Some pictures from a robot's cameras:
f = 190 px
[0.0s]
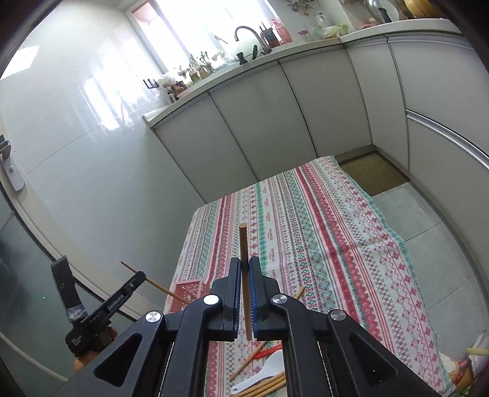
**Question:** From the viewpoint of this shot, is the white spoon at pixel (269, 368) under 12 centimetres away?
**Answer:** nope

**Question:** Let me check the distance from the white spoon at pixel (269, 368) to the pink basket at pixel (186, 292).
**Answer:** approx. 24.1 centimetres

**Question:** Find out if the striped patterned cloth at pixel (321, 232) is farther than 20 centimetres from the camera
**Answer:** yep

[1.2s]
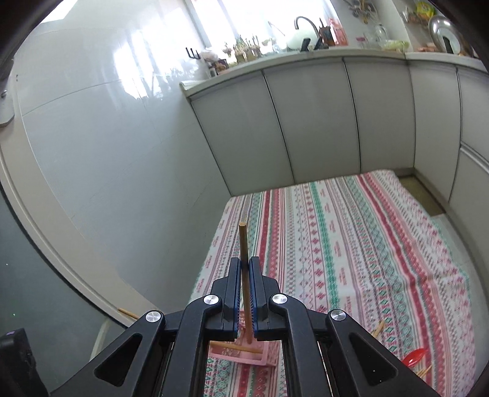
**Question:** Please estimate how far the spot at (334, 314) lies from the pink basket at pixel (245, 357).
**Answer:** approx. 17.9 centimetres

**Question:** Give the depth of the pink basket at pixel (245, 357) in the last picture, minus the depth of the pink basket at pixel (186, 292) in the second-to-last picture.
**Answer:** -20.3 centimetres

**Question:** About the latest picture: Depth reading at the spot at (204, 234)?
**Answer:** approx. 84.0 centimetres

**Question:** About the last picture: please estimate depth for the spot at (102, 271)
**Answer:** approx. 25.5 centimetres

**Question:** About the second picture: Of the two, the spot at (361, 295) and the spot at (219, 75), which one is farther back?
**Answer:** the spot at (219, 75)

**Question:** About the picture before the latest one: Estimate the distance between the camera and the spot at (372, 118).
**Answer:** approx. 80.8 centimetres

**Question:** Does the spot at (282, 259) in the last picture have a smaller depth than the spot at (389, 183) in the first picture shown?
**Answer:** yep

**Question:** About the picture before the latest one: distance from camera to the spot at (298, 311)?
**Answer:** approx. 7.0 centimetres

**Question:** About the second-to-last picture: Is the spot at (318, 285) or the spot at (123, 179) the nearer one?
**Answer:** the spot at (318, 285)

